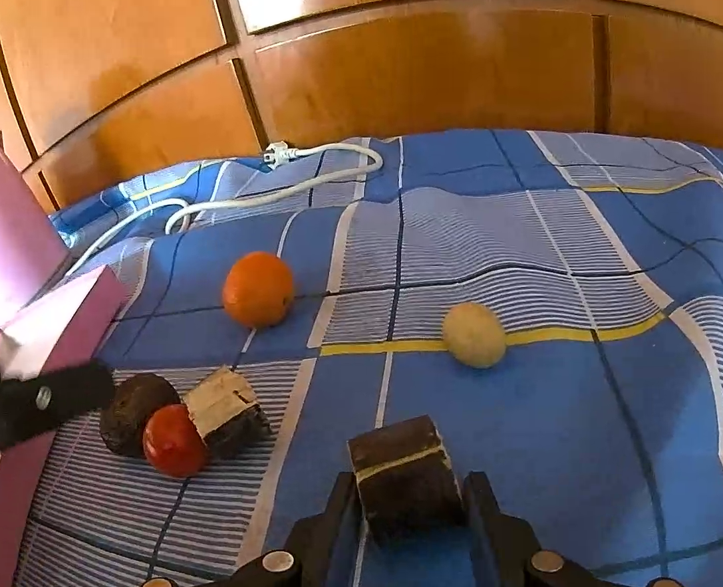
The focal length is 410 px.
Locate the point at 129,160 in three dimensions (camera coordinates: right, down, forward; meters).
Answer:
(-0.315, -0.194, 0.473)

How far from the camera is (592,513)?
9.1cm

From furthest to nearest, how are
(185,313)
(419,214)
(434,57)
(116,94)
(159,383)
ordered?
(116,94) > (434,57) > (419,214) > (185,313) > (159,383)

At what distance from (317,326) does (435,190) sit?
0.149 meters

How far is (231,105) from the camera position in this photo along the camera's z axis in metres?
0.430

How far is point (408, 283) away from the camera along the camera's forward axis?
215mm

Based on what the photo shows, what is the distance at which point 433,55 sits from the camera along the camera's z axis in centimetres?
37.7

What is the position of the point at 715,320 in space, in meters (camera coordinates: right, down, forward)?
(0.143, 0.003, 0.121)

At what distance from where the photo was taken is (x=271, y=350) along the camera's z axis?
0.198m

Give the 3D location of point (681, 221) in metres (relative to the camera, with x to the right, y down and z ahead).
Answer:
(0.203, -0.060, 0.205)

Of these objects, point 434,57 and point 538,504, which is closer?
point 538,504

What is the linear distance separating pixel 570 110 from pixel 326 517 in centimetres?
46.5

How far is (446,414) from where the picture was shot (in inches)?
5.58

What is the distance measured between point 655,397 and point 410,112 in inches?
15.33

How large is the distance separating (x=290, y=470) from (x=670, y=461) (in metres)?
0.131

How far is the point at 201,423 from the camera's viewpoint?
135 mm

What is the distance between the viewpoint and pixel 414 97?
40.8 centimetres

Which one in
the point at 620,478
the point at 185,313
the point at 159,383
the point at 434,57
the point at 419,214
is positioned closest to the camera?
the point at 620,478

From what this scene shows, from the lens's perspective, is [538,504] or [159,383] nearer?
[538,504]

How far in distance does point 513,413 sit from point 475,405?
0.015m

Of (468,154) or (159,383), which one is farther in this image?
(468,154)

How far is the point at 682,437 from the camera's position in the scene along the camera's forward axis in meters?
0.096

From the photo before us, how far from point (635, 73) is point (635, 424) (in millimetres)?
431
